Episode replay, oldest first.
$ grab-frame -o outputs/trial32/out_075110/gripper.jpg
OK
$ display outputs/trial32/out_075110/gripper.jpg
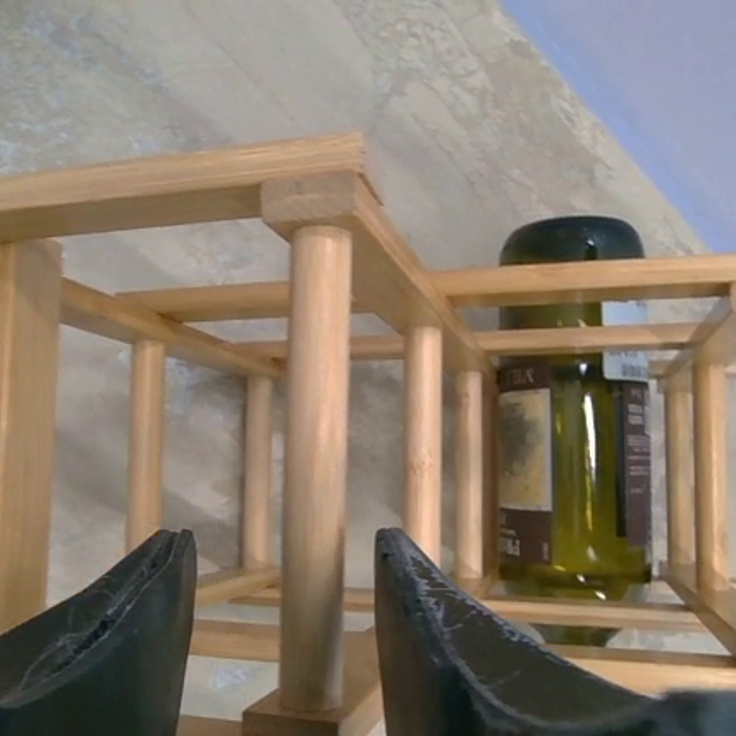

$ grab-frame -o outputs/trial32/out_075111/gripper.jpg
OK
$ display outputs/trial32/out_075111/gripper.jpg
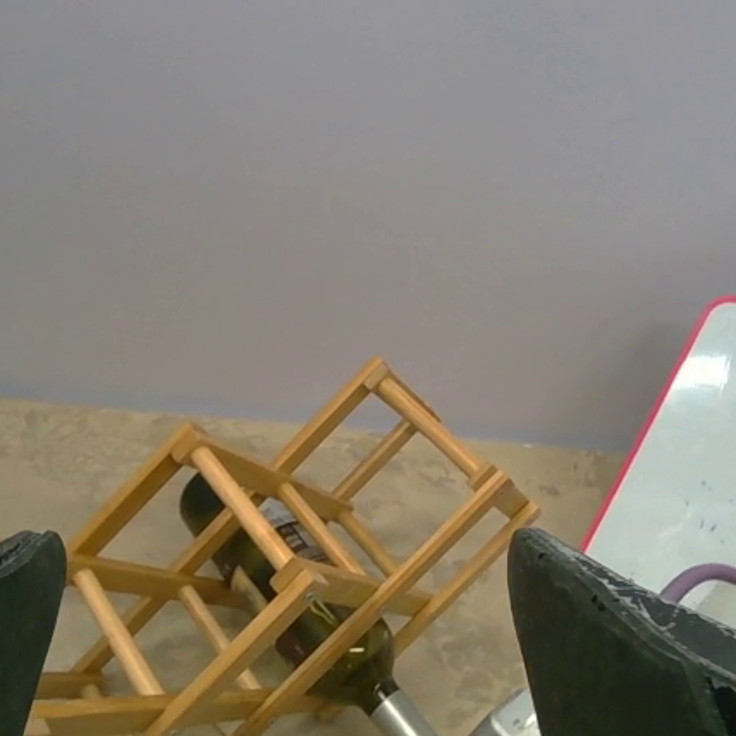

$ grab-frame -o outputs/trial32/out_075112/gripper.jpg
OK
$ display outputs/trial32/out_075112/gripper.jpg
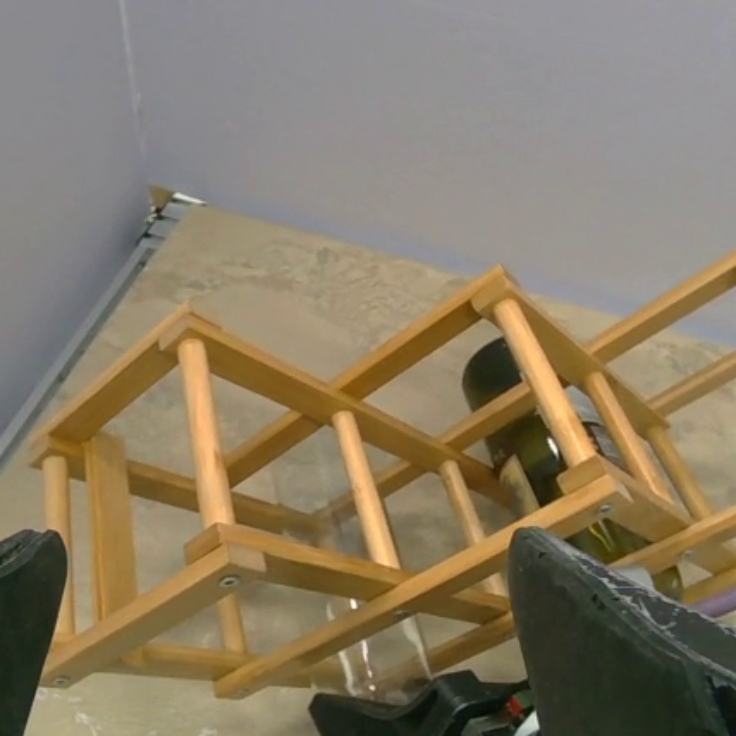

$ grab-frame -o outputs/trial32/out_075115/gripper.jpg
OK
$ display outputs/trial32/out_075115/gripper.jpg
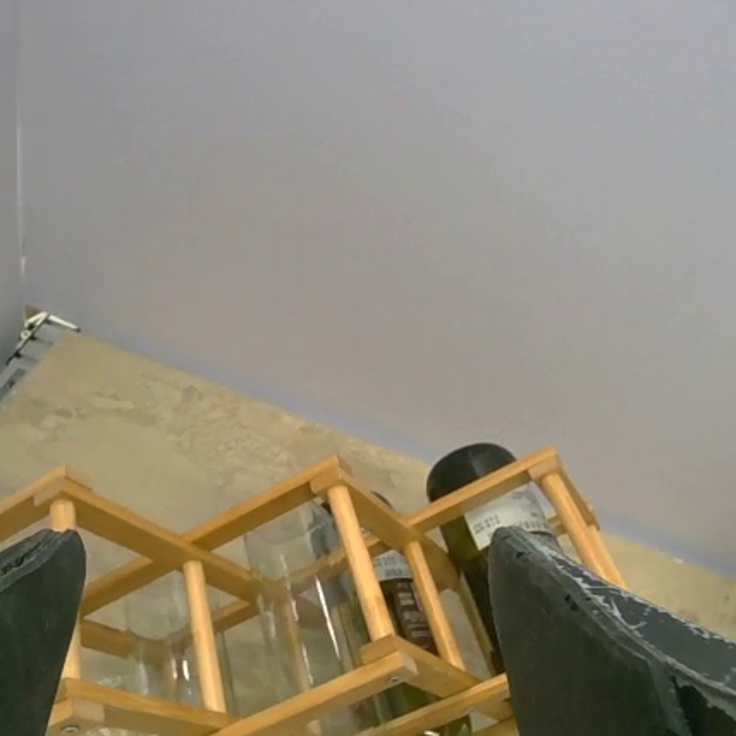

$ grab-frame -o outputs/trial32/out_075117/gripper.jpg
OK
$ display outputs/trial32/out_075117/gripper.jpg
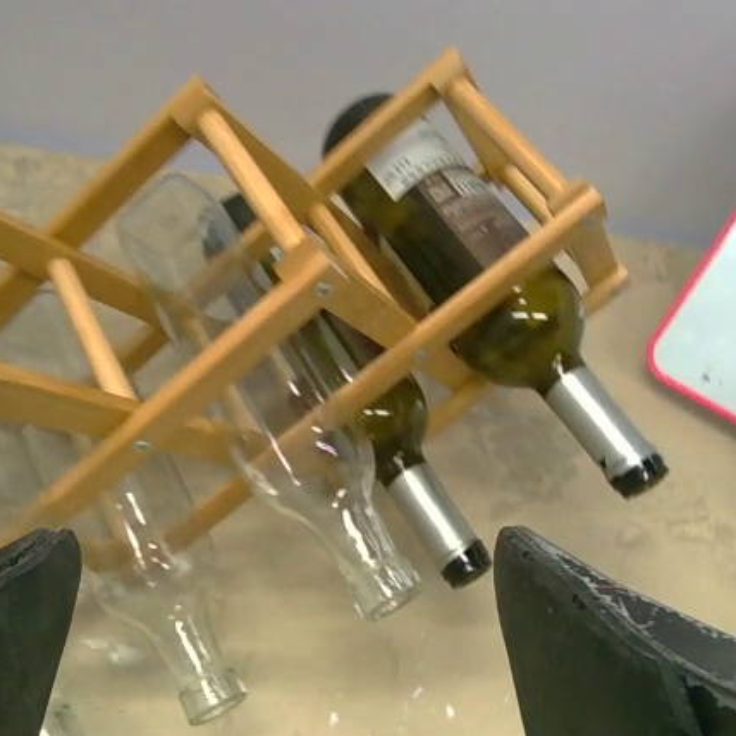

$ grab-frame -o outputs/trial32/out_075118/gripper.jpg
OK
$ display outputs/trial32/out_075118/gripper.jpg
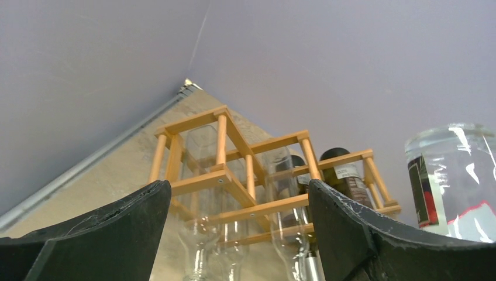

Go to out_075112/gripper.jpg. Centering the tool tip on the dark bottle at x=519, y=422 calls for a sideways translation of 5 inches to the right.
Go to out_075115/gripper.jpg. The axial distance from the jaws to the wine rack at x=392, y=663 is 3 inches.
